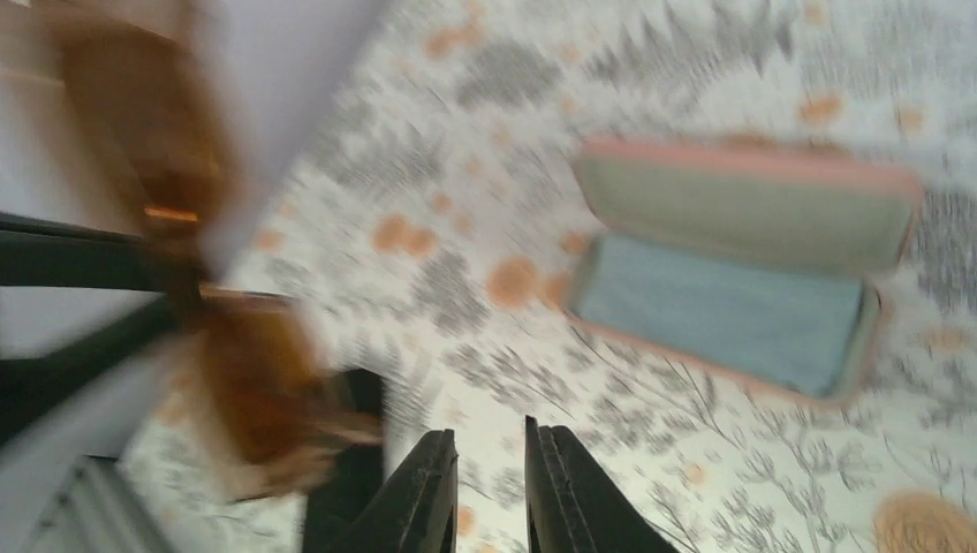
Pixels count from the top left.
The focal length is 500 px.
> Would it be wrong to say the lid is in the right half of the picture? Answer in JSON.
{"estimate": "no"}
> Which direction, right or left, would a camera pan that heads toward the light-blue cloth at pixel [764, 322]? Answer in JSON.
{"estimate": "right"}
